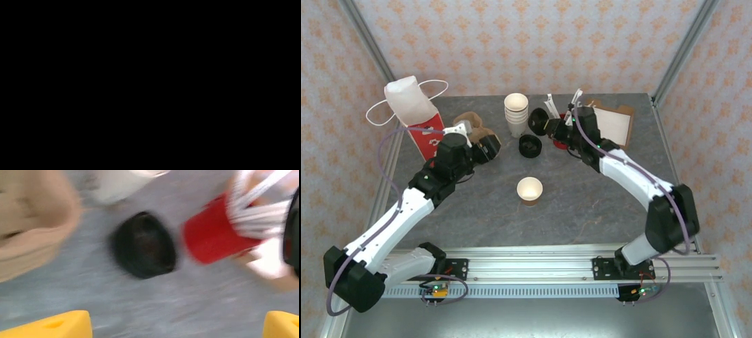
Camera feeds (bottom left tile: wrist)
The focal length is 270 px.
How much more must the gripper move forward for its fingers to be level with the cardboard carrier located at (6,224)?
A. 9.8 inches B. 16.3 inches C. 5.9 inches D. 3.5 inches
C
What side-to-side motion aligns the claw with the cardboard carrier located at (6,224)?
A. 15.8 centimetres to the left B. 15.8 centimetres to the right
A
